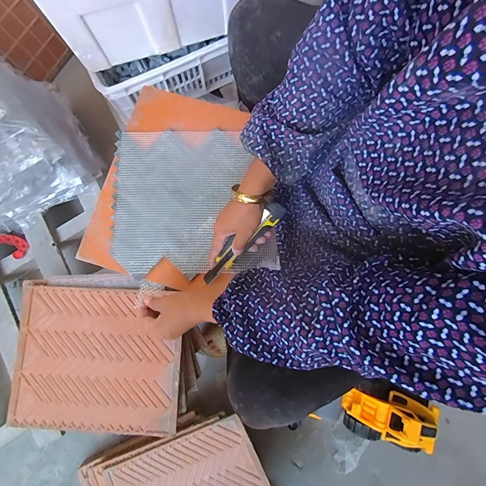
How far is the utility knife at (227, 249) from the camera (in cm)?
43.1
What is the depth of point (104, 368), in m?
0.563
